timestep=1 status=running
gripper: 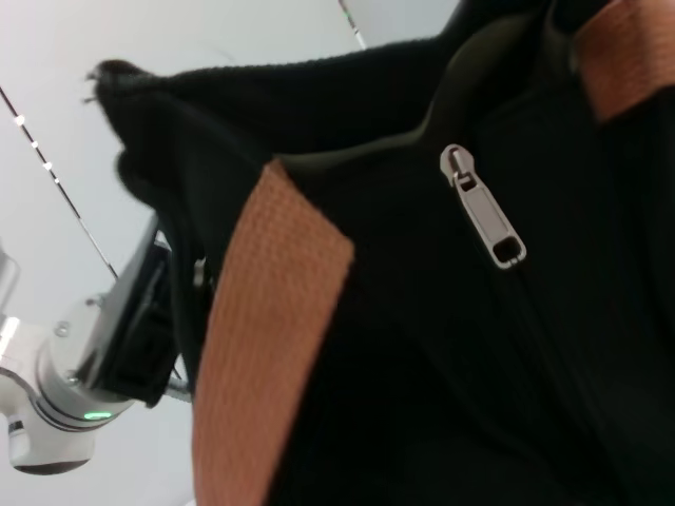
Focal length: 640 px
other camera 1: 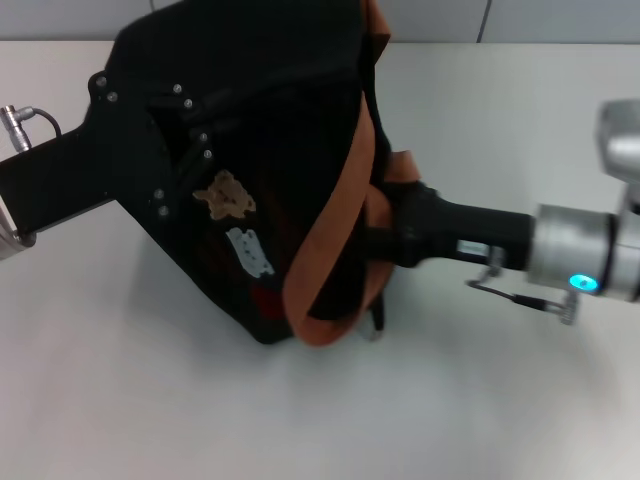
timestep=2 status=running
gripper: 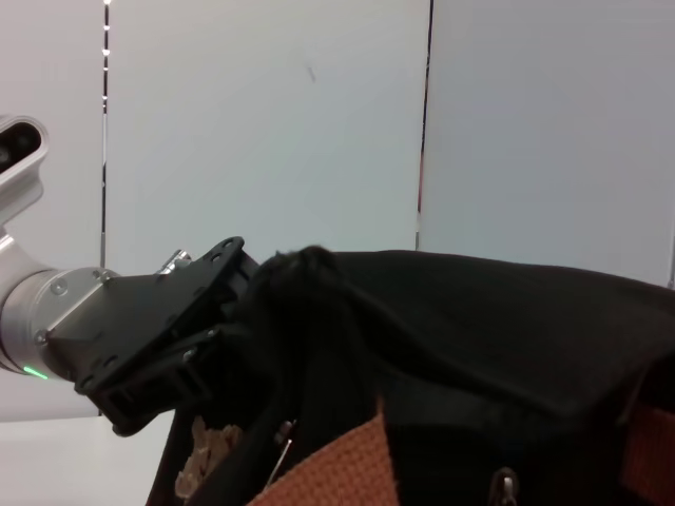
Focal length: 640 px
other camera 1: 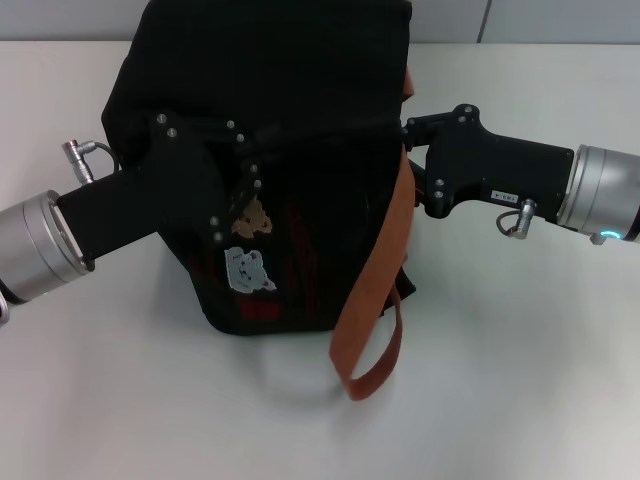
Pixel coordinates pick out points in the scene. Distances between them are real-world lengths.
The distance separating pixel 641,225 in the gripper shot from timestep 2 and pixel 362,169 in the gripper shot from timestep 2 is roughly 35.6 centimeters.
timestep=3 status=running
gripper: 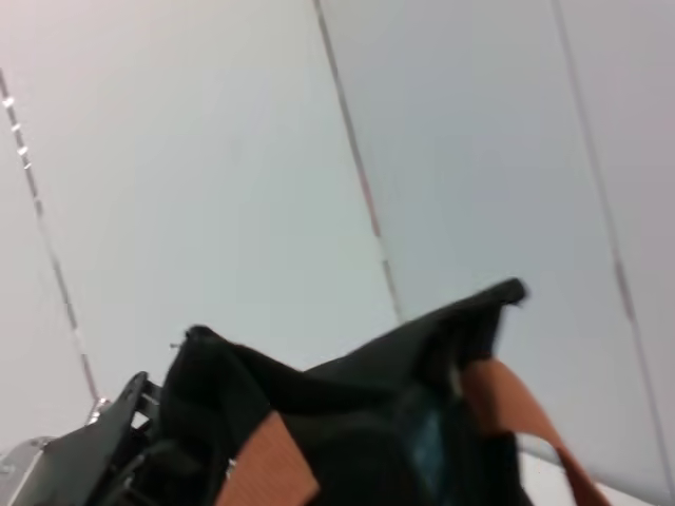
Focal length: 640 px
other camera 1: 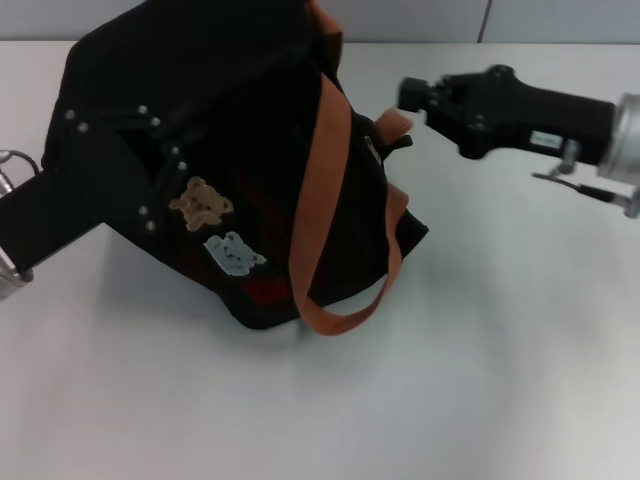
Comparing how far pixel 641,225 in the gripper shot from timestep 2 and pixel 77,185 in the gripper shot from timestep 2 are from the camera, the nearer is pixel 641,225 in the gripper shot from timestep 2.
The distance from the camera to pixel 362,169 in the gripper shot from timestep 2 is 84.4 centimeters.
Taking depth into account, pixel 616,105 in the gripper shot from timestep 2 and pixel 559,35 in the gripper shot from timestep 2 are 10.9 centimeters apart.
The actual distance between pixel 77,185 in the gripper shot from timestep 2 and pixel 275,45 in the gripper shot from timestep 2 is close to 28.5 centimeters.
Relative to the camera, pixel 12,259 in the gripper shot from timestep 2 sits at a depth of 31.7 centimeters.
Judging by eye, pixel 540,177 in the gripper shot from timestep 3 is 65.0 centimeters from the camera.
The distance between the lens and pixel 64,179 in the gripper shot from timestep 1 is 71.0 centimeters.
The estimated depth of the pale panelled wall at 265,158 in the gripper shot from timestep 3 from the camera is 84.3 centimeters.
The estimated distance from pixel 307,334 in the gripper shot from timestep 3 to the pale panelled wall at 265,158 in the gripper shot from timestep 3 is 24.3 centimeters.
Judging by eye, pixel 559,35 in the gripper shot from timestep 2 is 68.7 centimeters from the camera.
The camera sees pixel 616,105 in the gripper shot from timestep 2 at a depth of 63.3 centimeters.
